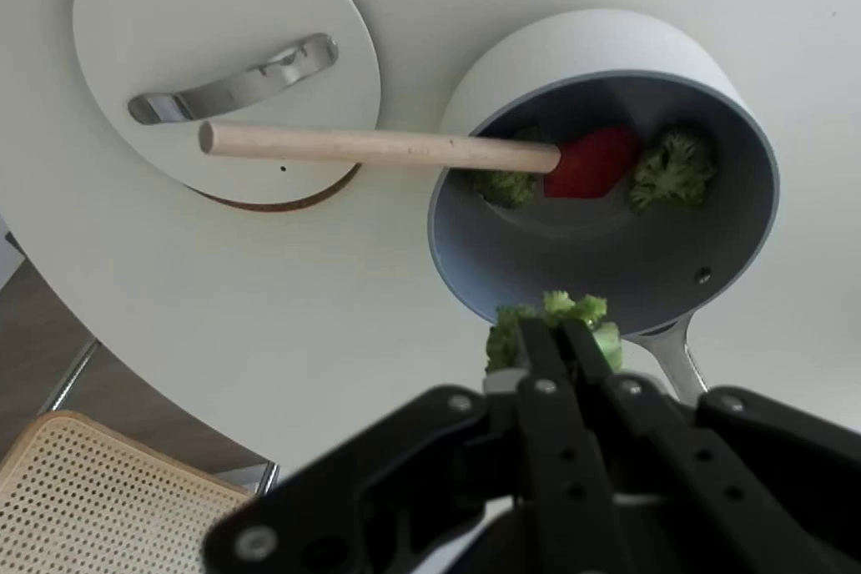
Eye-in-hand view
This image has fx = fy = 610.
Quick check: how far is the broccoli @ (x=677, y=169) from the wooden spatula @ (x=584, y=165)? They're about 8.2 centimeters apart.
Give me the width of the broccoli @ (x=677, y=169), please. My estimate is 4.9 centimeters.
